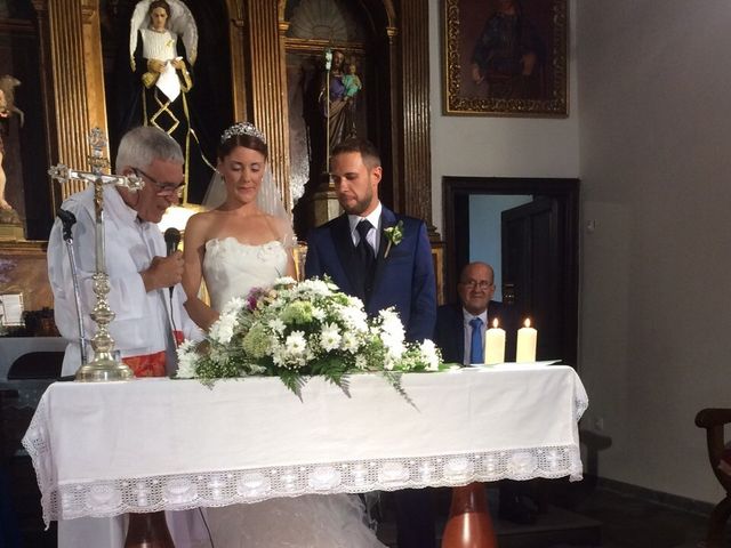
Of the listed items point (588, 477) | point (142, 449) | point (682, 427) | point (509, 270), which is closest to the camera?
point (142, 449)

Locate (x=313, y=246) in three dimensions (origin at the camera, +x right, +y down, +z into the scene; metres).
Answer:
(-0.23, -0.12, 3.01)

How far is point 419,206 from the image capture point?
19.9 ft

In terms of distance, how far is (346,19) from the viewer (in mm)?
6406

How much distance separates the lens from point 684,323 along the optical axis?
205 inches

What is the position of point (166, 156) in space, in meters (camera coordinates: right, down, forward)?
(-0.82, -0.48, 2.81)

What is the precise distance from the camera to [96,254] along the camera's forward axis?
2.42 metres

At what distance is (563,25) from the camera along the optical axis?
654 cm

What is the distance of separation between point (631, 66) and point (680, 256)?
5.69 feet

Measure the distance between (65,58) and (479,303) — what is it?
3.71 m

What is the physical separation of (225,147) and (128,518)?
5.09ft

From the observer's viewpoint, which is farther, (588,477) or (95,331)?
(588,477)

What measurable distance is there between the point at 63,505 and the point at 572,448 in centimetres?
174

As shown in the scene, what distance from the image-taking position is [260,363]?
2.32 meters

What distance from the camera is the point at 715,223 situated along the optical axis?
16.2ft

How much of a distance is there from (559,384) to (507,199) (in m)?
6.50

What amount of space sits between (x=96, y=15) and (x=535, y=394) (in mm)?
4766

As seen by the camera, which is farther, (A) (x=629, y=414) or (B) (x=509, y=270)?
(B) (x=509, y=270)

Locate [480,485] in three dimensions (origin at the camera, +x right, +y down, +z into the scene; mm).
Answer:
(451, 833, 2682)

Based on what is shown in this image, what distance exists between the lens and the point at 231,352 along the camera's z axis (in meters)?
2.35

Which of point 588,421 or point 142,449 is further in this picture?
point 588,421

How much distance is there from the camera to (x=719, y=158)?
4.89 metres

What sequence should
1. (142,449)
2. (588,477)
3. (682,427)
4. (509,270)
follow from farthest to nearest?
(509,270) > (588,477) > (682,427) > (142,449)
